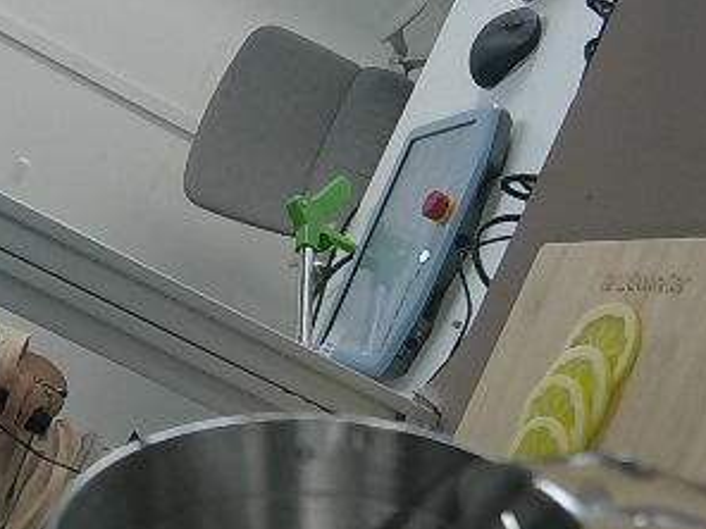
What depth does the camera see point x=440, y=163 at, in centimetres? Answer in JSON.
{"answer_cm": 118.2}
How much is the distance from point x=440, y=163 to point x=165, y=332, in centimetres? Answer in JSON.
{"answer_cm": 57.4}
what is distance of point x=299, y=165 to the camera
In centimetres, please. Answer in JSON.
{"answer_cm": 225.4}
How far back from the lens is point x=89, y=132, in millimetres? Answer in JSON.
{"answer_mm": 2567}
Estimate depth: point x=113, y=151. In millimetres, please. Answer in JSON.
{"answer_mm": 2586}
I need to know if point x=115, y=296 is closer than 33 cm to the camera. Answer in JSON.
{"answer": false}
